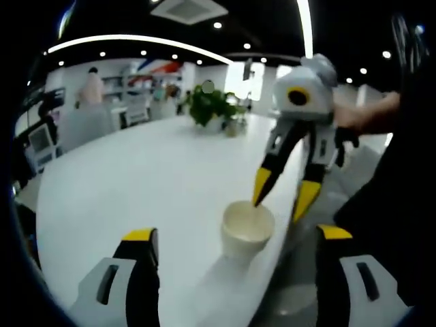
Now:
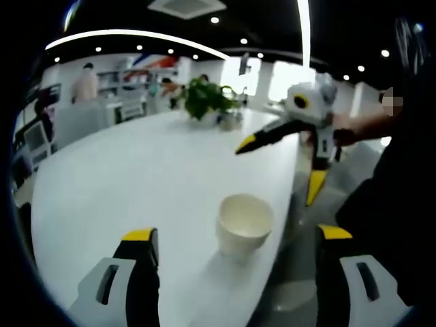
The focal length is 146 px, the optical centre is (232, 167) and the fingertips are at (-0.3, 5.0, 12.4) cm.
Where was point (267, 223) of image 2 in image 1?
[268, 227]
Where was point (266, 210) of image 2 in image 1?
[267, 216]
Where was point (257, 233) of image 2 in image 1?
[258, 237]
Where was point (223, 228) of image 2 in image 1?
[226, 233]
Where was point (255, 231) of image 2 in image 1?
[256, 236]
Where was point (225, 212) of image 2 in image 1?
[229, 218]
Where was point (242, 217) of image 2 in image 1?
[245, 222]
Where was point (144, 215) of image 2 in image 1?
[147, 218]
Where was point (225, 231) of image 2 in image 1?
[228, 236]
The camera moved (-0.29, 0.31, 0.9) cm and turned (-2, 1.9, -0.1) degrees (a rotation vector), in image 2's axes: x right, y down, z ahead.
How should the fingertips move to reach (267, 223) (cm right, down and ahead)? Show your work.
Match in image 1: (268, 227)
Lens distortion: small
Corrected for the turn = (268, 227) rotated by (2, -1.9, 0.1) degrees = (262, 221)
Shift in x = 262 - 267 = -5 px, too small to triangulate
Estimated depth ≈ 17.0 cm
Right of the camera ≈ 4.4 cm
Down from the camera ≈ 7.0 cm
Offset = (right, down, depth) - fingertips = (4.4, 7.0, 17.0) - (-0.3, 5.0, 12.4) = (4.7, 2.0, 4.6) cm
Would closing now pinch that exact spot? no
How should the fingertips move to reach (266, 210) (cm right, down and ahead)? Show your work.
Match in image 1: (267, 216)
Lens distortion: small
Corrected for the turn = (267, 216) rotated by (2, -1.9, 0.1) degrees = (261, 210)
Shift in x = 261 - 266 = -5 px, too small to triangulate
Estimated depth ≈ 18.4 cm
Right of the camera ≈ 4.4 cm
Down from the camera ≈ 5.8 cm
Offset = (right, down, depth) - fingertips = (4.4, 5.8, 18.4) - (-0.3, 5.0, 12.4) = (4.7, 0.8, 6.0) cm
Would closing now pinch that exact spot? no
